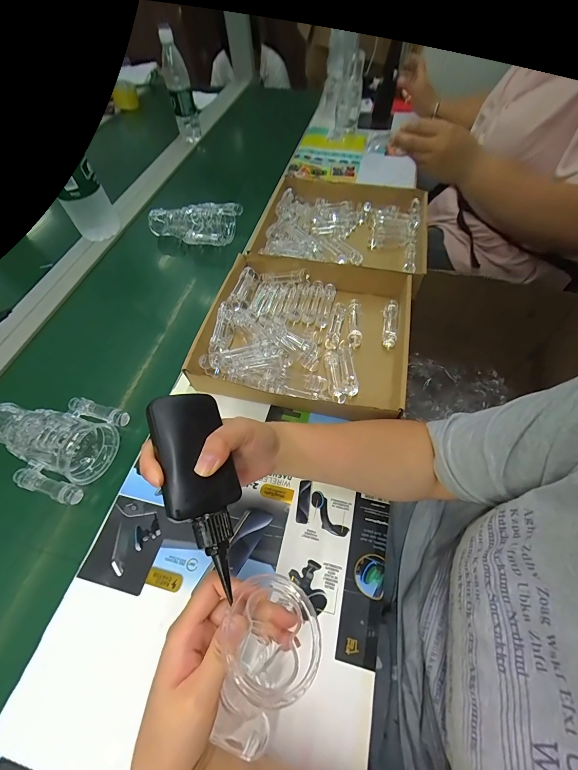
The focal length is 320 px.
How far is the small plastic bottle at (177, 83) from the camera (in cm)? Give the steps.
Edge pixels: (160, 25), (195, 143)
Actual size ≈ 35.4 cm
Apparent size = √((195 − 160)² + (143 − 25)²) = 123 px
Depth = focal length × actual size ÷ apparent size = 320 × 35.4 ÷ 123 = 92.1 cm
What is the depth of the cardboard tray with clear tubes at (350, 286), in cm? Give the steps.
Edge pixels: (185, 357), (406, 387)
Actual size ≈ 36.1 cm
Apparent size = √((406 − 185)² + (387 − 357)²) = 223 px
Depth = focal length × actual size ÷ apparent size = 320 × 36.1 ÷ 223 = 51.8 cm
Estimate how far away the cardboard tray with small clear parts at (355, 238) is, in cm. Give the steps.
Edge pixels: (260, 217), (426, 241)
Actual size ≈ 35.0 cm
Apparent size = √((426 − 260)² + (241 − 217)²) = 168 px
Depth = focal length × actual size ÷ apparent size = 320 × 35.0 ÷ 168 = 66.7 cm
